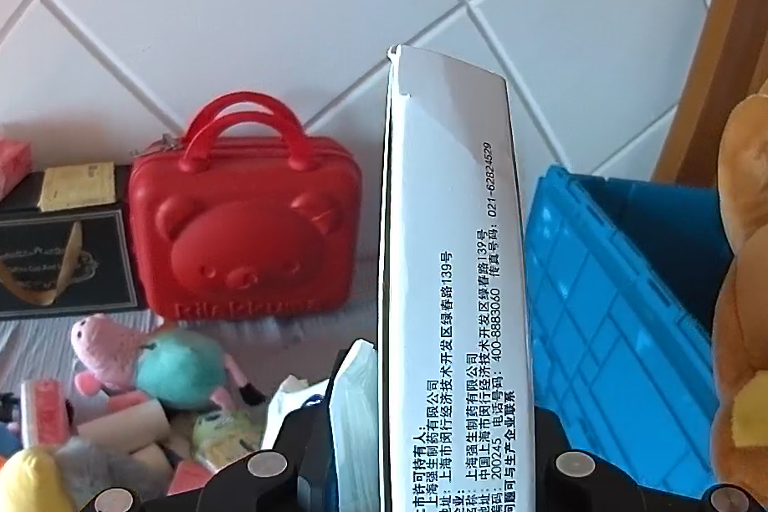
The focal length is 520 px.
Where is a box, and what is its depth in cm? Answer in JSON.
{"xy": [458, 401], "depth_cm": 7.8}
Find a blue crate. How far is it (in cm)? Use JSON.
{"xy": [625, 261], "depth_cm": 43.3}
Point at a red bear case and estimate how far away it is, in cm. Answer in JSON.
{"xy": [239, 223], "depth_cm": 58.1}
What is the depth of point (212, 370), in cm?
50.5
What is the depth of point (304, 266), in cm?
64.5
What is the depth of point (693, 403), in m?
0.318
